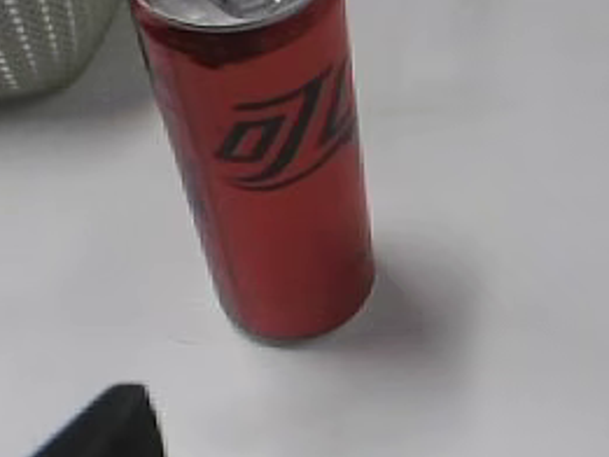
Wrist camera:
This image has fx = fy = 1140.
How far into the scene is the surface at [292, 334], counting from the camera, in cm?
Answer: 38
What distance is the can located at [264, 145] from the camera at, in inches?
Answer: 12
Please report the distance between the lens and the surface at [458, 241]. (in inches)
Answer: 16
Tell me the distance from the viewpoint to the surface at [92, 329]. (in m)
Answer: 0.40
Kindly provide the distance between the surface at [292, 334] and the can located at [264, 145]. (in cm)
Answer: 9
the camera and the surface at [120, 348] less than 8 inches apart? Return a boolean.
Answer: false
